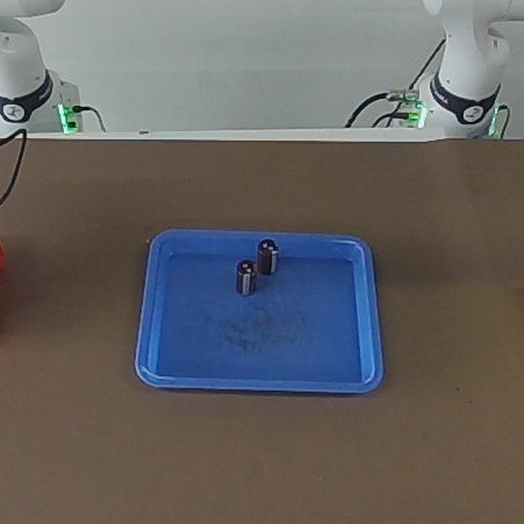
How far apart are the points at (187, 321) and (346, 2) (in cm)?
109.2
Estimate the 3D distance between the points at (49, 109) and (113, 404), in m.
0.64
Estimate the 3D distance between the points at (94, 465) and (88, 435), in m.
0.04
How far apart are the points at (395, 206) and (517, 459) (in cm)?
44.2
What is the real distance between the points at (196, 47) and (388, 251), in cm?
97.7
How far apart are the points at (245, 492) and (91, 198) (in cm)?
54.4
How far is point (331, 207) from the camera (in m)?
1.16
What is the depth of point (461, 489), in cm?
89.2
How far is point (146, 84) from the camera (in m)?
1.93
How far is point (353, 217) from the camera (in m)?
1.14
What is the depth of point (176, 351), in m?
0.99
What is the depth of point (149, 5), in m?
1.73
